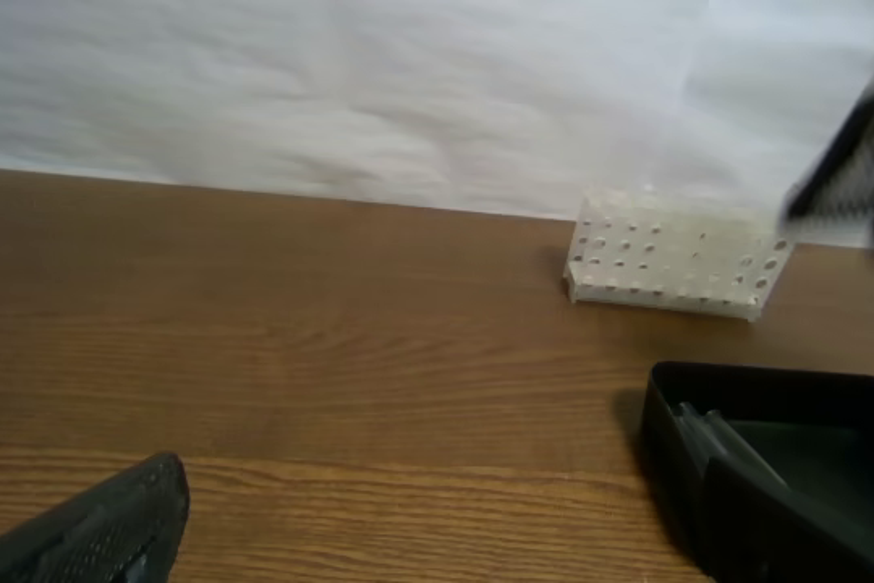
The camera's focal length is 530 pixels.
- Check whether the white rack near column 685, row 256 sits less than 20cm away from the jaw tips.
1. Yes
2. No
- 2. No
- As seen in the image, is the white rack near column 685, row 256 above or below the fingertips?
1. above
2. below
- 1. above
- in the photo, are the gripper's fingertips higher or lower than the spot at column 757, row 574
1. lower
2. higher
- 2. higher
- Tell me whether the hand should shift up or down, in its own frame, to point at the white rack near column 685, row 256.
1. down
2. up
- 1. down
